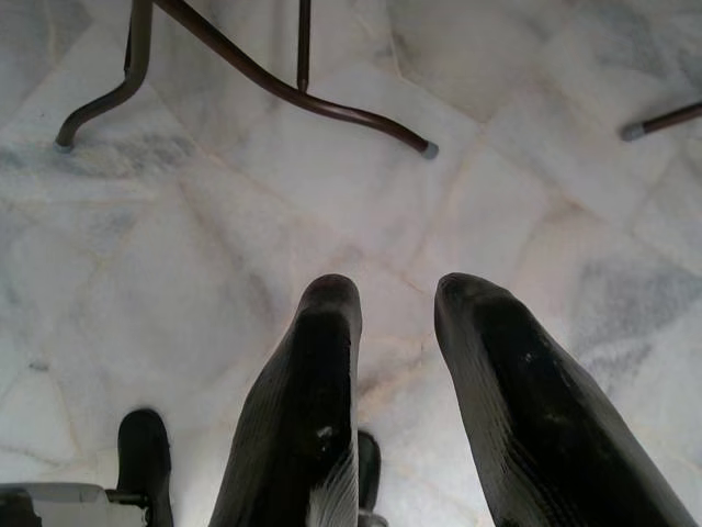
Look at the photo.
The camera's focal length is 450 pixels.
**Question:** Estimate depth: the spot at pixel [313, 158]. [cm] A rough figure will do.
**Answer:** I'd say 74 cm.

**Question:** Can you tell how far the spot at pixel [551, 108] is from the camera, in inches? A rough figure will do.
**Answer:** I'd say 30 in.

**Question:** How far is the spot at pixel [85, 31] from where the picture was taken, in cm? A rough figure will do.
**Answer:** It's about 85 cm away.

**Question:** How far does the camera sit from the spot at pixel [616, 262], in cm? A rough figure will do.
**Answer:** 68 cm, roughly.

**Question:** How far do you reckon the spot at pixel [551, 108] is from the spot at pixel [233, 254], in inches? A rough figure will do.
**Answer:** They're about 24 in apart.

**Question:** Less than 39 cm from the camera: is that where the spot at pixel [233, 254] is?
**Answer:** No.

